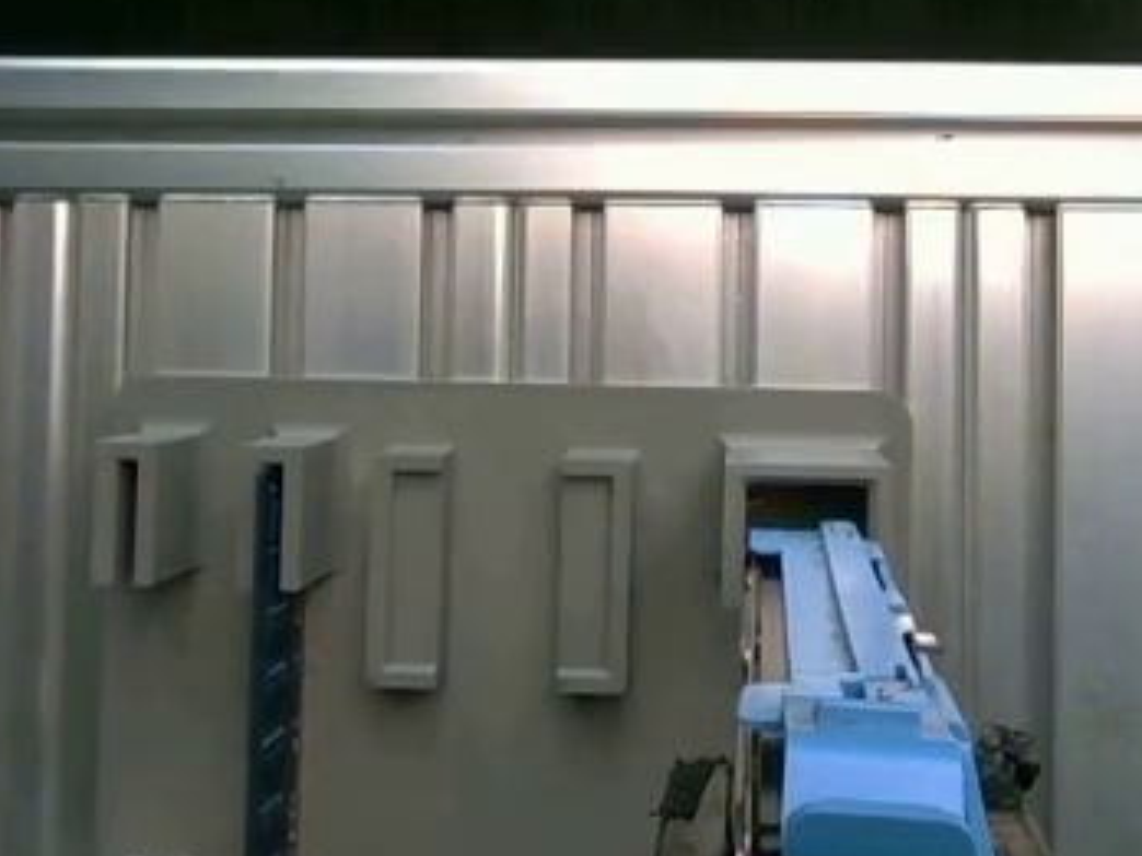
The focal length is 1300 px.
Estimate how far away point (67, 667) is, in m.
0.336
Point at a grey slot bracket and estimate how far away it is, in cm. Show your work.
Pixel: (142, 542)
Endpoints: (143, 588), (147, 428)
Size in pixels = √((147 − 143)² + (588 − 428)²) = 160 px
True size ≈ 3.8 cm
Distance from the camera = focal length × true size / size in pixels = 1300 × 3.8 / 160 = 30.9 cm
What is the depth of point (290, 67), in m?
0.338
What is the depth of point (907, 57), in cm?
112.0
